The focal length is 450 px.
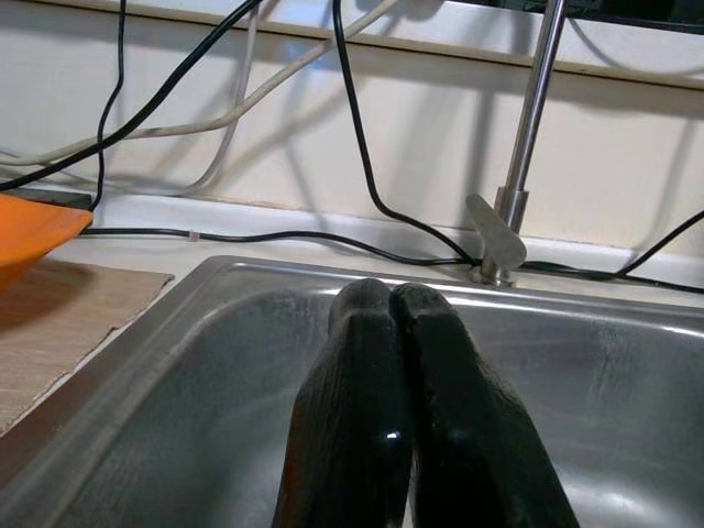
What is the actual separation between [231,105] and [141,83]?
0.274 ft

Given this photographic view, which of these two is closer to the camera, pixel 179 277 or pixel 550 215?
pixel 179 277

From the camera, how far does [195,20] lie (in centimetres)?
38.4

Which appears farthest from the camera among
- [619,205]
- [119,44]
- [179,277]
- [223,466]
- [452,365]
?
[619,205]

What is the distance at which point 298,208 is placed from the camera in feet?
1.471

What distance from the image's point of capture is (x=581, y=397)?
1.258 ft

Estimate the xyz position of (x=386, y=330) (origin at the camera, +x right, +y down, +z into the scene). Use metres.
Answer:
(0.006, 0.012, 0.074)

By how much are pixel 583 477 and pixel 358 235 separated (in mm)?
303

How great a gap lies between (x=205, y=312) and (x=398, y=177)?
24.0 cm

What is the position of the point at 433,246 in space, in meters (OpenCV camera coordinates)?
(0.083, -0.013, 0.442)

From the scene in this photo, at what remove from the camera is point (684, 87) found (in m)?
0.412

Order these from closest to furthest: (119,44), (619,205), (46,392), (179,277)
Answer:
(46,392) → (179,277) → (119,44) → (619,205)

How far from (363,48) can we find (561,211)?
0.254 m

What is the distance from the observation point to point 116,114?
0.415 m

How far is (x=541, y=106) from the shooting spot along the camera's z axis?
0.359 m

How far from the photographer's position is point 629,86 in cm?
41.3

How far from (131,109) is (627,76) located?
45.6 cm

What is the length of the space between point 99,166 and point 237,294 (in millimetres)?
193

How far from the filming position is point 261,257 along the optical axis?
401 millimetres

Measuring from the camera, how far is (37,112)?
1.355ft

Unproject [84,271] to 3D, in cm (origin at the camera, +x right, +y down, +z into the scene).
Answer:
(-19.2, 0.8, 31.7)

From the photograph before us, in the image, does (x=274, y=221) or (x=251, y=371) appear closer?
(x=251, y=371)

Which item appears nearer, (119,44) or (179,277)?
(179,277)
